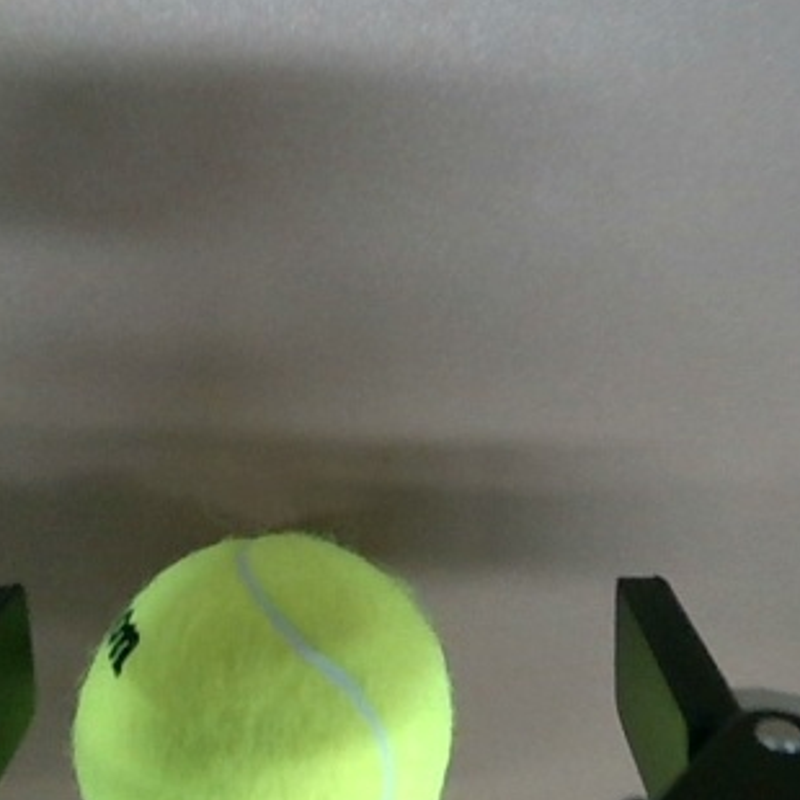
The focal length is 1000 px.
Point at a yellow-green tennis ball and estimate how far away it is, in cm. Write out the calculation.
Position in the image: (264, 700)
Edges: (76, 713), (450, 713)
Span in the image = 450 - 76 = 374 px
Physical span ≈ 6.0 cm
Depth = focal length * physical span / span in the image = 1000 * 6.0 / 374 = 16.0 cm
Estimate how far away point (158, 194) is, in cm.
18.1
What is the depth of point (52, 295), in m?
0.183
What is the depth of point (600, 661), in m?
0.213
